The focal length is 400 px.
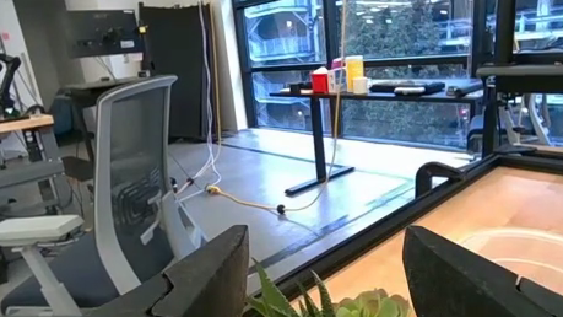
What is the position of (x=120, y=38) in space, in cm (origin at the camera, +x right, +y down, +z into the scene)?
(-100.6, -74.6, 254.0)

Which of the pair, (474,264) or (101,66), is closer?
(474,264)

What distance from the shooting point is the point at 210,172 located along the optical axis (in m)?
3.526

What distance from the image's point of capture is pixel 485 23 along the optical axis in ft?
9.531

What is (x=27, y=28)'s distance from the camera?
3554mm

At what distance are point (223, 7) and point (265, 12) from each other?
470mm

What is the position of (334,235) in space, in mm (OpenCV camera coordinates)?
(296, 432, 2208)

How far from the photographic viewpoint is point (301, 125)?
4179mm

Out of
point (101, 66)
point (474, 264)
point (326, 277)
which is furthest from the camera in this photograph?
point (101, 66)

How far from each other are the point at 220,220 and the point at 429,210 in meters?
2.084

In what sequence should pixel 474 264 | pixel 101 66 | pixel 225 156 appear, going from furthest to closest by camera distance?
pixel 225 156, pixel 101 66, pixel 474 264

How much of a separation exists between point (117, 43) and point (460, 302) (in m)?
2.778

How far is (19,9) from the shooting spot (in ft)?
11.536

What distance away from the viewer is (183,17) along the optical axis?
3.693 meters

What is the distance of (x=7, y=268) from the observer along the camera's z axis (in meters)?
2.187

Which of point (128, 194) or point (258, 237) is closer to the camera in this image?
point (128, 194)

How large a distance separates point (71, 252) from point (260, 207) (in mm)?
1668

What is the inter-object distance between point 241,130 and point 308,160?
4.263ft

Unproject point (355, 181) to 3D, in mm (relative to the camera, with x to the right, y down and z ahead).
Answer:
(565, 177, 3031)

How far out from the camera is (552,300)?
6.3cm

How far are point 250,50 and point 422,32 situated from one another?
1822 millimetres

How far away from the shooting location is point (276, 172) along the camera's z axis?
133.30 inches

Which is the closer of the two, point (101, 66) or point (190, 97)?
point (101, 66)
